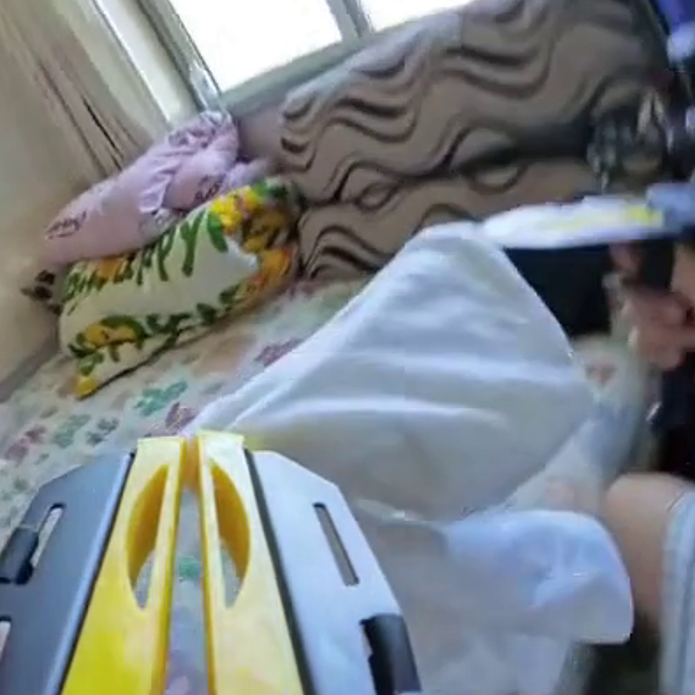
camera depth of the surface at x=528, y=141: 42.7 inches
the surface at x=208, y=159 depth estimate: 59.4 inches
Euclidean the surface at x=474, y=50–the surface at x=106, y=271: 52.7 inches
